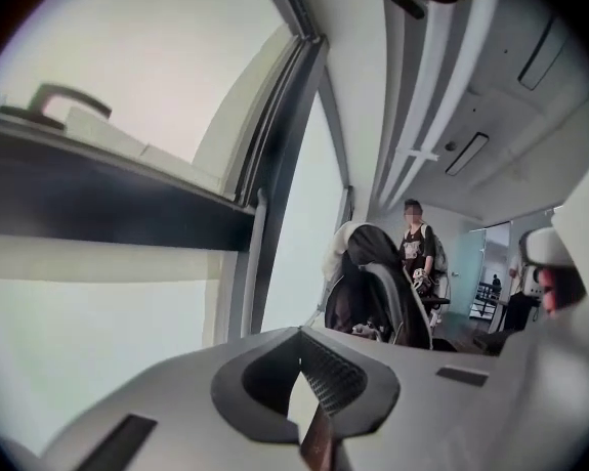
Input: The spot at pixel (322,167) nearer to the lens than the spot at pixel (407,292)?
(A) No
(B) Yes
Output: A
Input: Please compute the straight-line distance between the spot at pixel (369,181) and the spot at pixel (407,292).
(A) 530 millimetres
(B) 932 millimetres
(C) 2883 millimetres
(D) 1639 millimetres
Output: D
Input: How far does the spot at pixel (207,138) lie from the point of view of this shot?
(A) 126 millimetres
(B) 273 millimetres
Output: B
Input: From where the camera is, is the spot at pixel (422,195) the more distant one compared to the spot at pixel (369,181)?
(A) Yes
(B) No
Output: A
